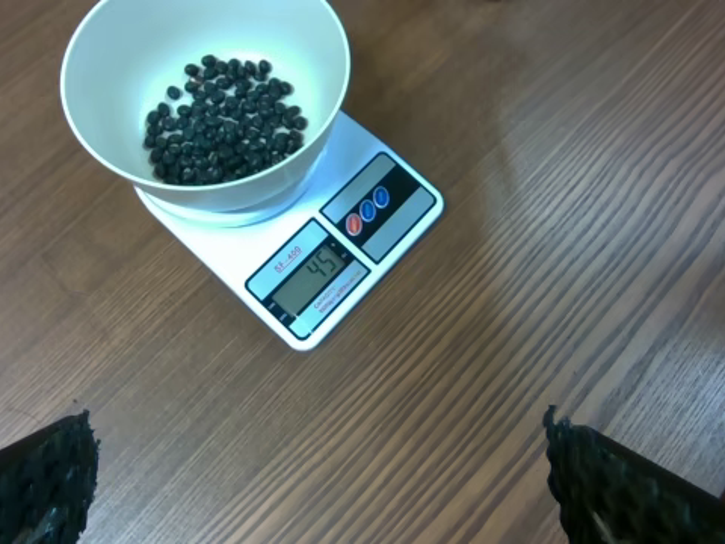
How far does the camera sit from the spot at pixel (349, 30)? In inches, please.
16.6 inches
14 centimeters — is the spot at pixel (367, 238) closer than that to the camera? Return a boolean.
False
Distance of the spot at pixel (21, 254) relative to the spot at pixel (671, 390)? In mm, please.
465 millimeters
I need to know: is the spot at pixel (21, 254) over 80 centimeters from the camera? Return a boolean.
False
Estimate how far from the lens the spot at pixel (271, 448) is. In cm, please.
31.1 centimeters
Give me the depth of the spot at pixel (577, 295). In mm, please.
357 millimeters
